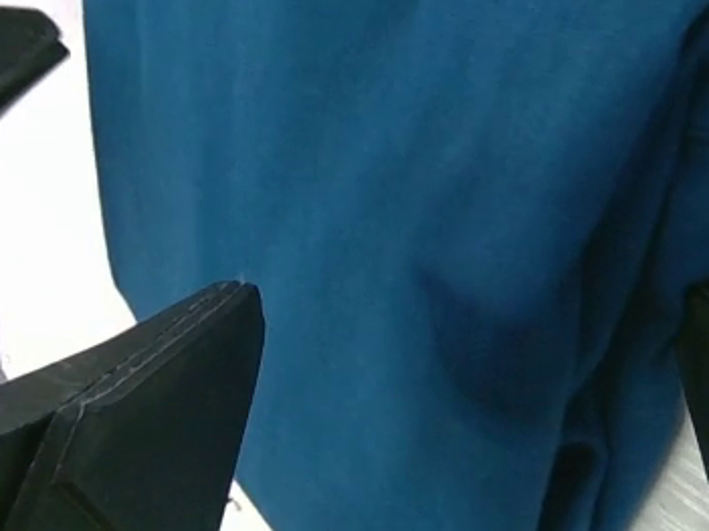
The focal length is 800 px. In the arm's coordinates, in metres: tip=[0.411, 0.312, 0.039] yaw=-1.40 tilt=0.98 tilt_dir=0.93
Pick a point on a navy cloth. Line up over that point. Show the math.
Navy cloth: at (477, 99)
Going straight down, the gripper lands at: (454, 289)
Error right in the picture ≈ 0.003 m
Error up in the picture ≈ 0.035 m
Picture right, in the arm's axes = (cos(yaw), sin(yaw)) = (cos(-1.40), sin(-1.40)) = (0.170, -0.985)
Picture up, in the arm's axes = (-sin(yaw), cos(yaw)) = (0.985, 0.170)
Move = error right × picture right + error up × picture up = 0.003 × (0.170, -0.985) + 0.035 × (0.985, 0.170) = (0.035, 0.003) m
New position = tip + move = (0.411, 0.312) + (0.035, 0.003) = (0.446, 0.315) m
Distance to move = √(0.035² + 0.003²) = 0.035 m
Lined up before the move (within 0.02 m)? 0.035 ≥ 0.02, so no
